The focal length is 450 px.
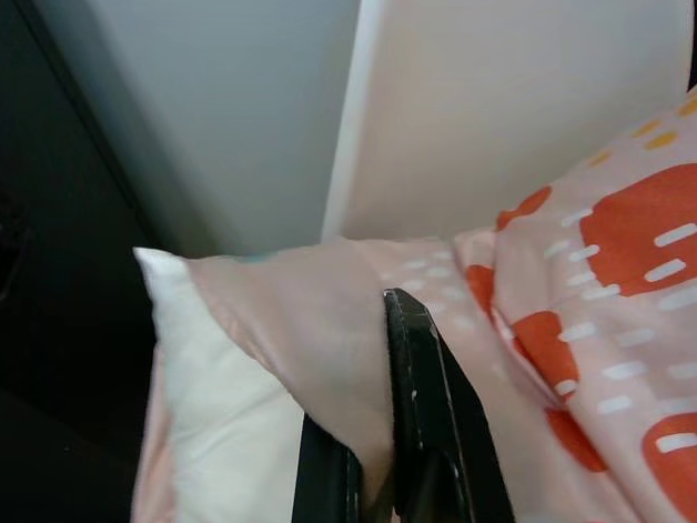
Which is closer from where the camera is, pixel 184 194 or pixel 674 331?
pixel 674 331

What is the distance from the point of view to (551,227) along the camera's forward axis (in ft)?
0.822

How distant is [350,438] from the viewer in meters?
0.069

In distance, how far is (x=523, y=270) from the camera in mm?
254

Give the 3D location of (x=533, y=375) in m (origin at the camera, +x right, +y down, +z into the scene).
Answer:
(0.094, 0.058, 0.229)

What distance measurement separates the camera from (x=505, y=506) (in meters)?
0.060

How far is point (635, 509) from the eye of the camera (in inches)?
7.77

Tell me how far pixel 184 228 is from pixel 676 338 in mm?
917

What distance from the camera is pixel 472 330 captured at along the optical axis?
9.29 inches

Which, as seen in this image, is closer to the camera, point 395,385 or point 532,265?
point 395,385

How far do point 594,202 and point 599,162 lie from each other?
35mm

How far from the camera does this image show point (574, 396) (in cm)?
21.6

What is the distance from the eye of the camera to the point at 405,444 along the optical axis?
6.8 cm

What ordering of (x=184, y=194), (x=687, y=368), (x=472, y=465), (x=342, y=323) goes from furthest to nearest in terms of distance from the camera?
(x=184, y=194)
(x=687, y=368)
(x=342, y=323)
(x=472, y=465)

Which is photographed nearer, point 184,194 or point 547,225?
point 547,225

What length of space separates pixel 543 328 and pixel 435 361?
18.1 centimetres

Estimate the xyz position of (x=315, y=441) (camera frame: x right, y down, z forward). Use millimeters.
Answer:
(-5, 27, 68)

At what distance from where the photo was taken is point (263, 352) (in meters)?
0.079

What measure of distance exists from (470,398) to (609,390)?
172 mm

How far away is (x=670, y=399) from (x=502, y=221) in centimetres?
14.0

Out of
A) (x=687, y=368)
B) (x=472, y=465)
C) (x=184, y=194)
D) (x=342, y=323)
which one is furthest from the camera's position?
(x=184, y=194)

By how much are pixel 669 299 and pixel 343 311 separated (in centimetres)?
17.4

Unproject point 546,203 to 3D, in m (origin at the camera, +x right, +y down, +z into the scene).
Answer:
(0.117, -0.034, 0.266)
